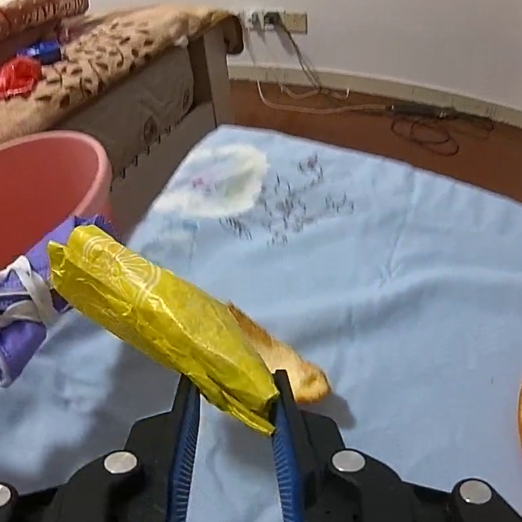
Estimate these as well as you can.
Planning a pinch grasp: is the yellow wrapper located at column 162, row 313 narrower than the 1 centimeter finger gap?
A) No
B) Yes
A) No
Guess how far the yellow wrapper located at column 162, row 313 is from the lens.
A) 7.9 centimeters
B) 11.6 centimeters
B) 11.6 centimeters
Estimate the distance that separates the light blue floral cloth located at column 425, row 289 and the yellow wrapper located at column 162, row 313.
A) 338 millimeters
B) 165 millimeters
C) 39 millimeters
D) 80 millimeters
B) 165 millimeters
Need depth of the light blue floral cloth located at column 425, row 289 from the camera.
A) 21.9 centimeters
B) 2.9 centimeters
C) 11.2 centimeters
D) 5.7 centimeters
A) 21.9 centimeters
